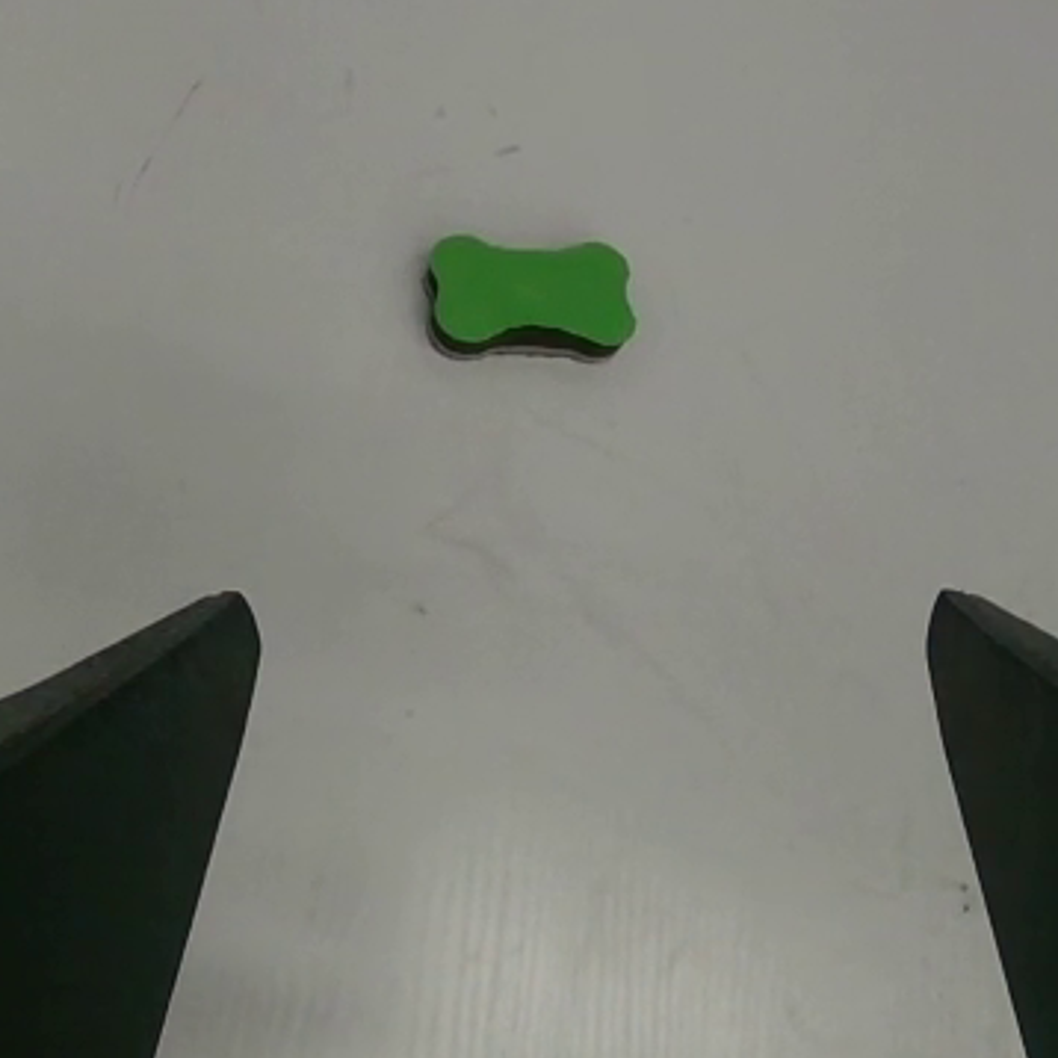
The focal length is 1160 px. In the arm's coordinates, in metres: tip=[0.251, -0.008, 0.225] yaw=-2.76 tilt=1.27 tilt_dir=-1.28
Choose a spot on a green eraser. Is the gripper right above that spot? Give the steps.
Green eraser: pixel (497, 297)
Where the gripper would land: (381, 796)
Offset right in the picture ≈ 0.027 m
Offset up in the picture ≈ 0.166 m
Picture right, in the arm's axes = (cos(yaw), sin(yaw)) = (cos(-2.76), sin(-2.76)) = (-0.928, -0.372)
Picture up, in the arm's axes = (-sin(yaw), cos(yaw)) = (0.372, -0.928)
Move = offset right * picture right + offset up * picture up = 0.027 * (-0.928, -0.372) + 0.166 * (0.372, -0.928) = (0.037, -0.164) m
Goal = tip + move = (0.251, -0.008) + (0.037, -0.164) = (0.288, -0.172) m
Length of the move = sqrt(0.037^2 + (-0.164)^2) = 0.168 m
Lined up (within 0.02 m)? 0.168 >= 0.02, so no
